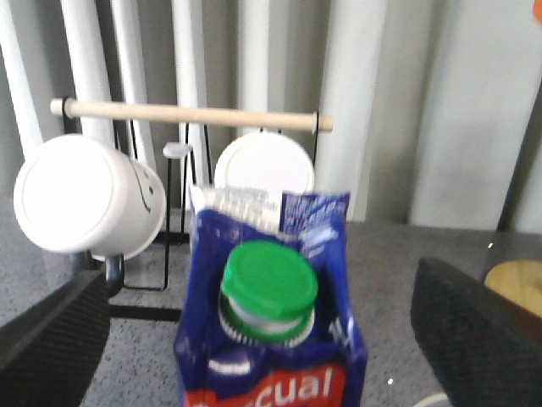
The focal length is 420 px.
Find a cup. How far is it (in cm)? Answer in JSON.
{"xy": [83, 197], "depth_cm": 29.6}
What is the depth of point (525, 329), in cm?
7.8
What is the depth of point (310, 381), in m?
0.114
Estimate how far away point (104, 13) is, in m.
0.464
